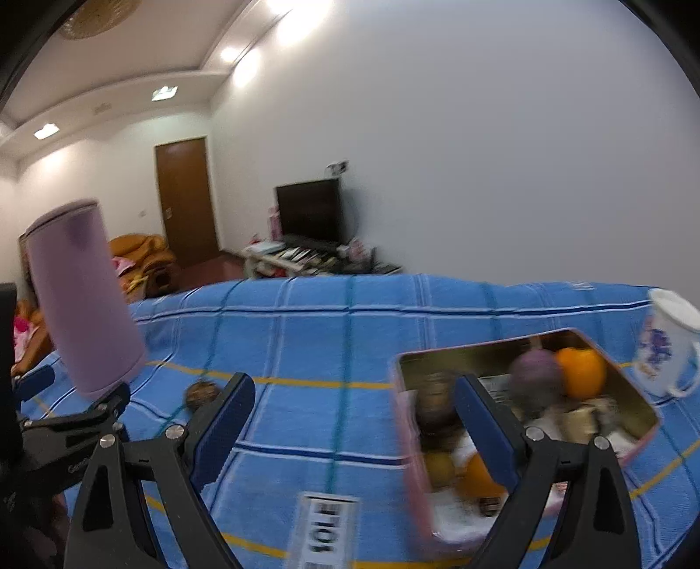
<question>Find the depth of the point at <267, 400>. In m, please. Return JSON.</question>
<answer>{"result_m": 0.23}</answer>
<question>How much depth separates the point at <256, 266> from the point at <237, 272>? In m, please. Return JSON.</question>
<answer>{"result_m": 0.96}</answer>
<question>Work out how far the point at <372, 126> is from the camera's viewpoint. In m, please. Return JSON.</question>
<answer>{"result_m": 1.37}</answer>
